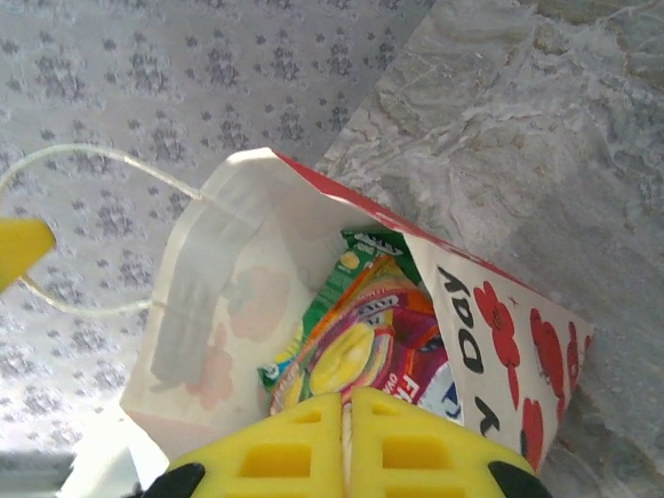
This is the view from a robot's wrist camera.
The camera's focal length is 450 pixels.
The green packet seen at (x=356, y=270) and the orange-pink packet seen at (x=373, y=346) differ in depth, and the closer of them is the orange-pink packet.
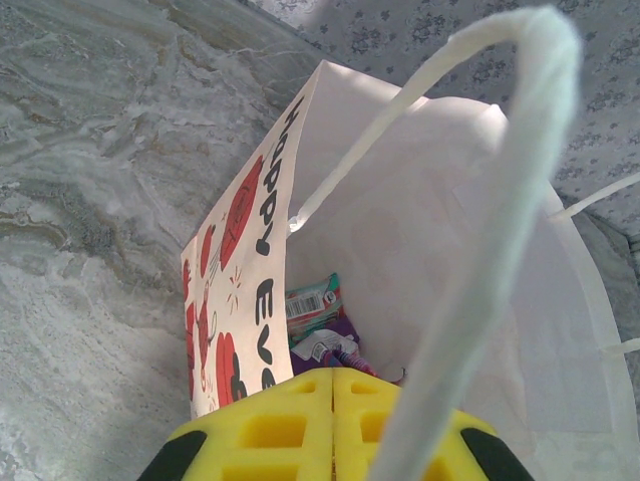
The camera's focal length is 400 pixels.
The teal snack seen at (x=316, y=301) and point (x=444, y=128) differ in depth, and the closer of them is point (x=444, y=128).
